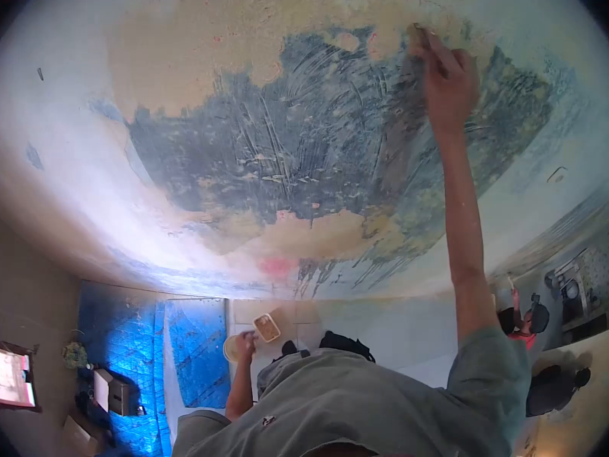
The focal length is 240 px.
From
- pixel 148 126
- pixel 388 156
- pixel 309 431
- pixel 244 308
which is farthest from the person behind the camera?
pixel 244 308

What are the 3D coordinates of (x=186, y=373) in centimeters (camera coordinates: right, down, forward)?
(-77.7, 94.5, 117.8)

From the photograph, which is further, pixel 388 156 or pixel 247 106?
pixel 388 156

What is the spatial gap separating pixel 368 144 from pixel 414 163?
0.118 meters

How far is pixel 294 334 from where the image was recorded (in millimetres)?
1373

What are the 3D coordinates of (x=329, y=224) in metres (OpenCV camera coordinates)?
(0.069, -0.012, 0.651)

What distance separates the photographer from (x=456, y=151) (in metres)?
0.261

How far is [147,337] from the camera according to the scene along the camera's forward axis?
48.91 inches

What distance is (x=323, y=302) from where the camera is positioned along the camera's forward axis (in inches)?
58.43

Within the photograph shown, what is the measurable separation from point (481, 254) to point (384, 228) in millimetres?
375

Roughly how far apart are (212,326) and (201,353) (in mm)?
204

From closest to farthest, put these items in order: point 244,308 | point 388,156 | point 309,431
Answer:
point 309,431 → point 388,156 → point 244,308

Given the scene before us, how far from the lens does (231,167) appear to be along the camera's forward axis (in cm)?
44.1

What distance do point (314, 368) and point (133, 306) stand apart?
1.595 metres

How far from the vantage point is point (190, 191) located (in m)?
0.498

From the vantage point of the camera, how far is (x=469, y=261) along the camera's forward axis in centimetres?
29.3

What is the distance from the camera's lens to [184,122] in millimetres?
332

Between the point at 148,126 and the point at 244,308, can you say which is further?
the point at 244,308

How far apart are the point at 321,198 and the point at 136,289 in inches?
64.67

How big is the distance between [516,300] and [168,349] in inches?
99.04

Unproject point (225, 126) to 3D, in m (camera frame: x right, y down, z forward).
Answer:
(-0.132, -0.173, 0.353)

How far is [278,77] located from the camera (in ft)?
0.924
